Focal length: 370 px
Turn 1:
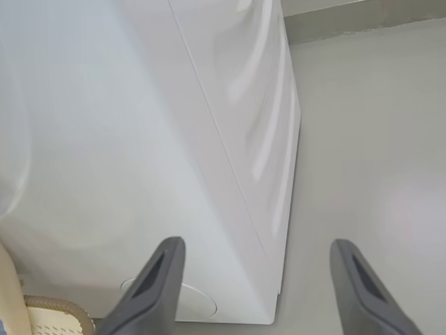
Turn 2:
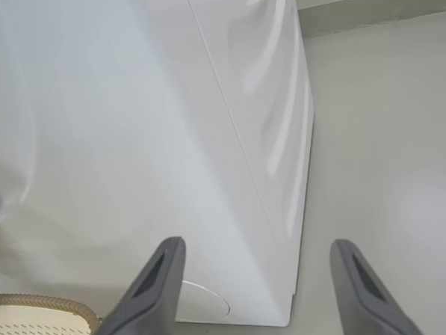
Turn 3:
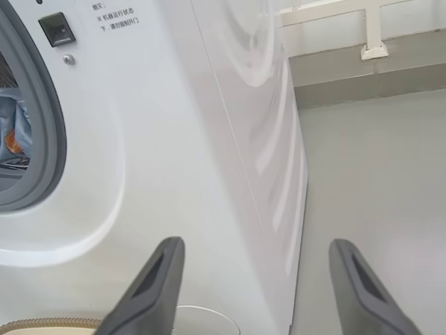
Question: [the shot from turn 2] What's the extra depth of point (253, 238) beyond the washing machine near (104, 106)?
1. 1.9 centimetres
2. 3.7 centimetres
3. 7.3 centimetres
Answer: 3.

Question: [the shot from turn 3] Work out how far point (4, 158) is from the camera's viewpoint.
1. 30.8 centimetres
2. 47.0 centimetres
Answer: 2.

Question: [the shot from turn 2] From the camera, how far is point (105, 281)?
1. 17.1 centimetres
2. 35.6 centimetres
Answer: 2.

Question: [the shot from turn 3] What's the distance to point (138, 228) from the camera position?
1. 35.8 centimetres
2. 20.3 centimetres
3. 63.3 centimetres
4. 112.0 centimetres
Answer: 1.

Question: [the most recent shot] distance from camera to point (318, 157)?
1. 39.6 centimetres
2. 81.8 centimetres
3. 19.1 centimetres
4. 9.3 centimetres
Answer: 2.

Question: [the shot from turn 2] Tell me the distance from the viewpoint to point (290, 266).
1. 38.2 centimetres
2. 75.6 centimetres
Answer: 1.

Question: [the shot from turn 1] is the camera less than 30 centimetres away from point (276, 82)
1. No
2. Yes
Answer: 1.

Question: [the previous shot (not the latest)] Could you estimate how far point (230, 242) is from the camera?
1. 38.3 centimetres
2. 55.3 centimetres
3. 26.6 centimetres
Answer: 3.

